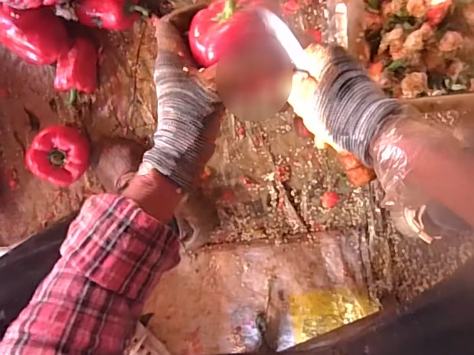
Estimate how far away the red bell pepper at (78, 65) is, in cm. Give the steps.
Edge pixels: (80, 36), (80, 94)
Real span ≈ 10.4 cm
Apparent span = 94 - 36 = 58 px
Focal length ≈ 420 px
Distance = focal length · real span / apparent span = 420 · 10.4 / 58 = 75.3 cm
